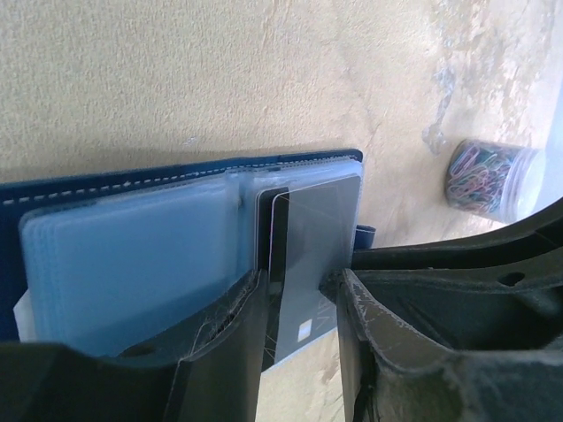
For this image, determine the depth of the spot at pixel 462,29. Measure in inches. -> About 9.4 inches.
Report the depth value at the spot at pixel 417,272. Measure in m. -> That's 0.158 metres.
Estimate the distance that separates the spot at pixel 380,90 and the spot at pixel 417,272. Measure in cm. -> It comes to 9.6 centimetres.
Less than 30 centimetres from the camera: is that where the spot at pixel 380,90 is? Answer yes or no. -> Yes
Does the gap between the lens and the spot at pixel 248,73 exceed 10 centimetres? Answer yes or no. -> Yes
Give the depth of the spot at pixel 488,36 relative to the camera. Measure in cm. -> Close to 26.8 centimetres.
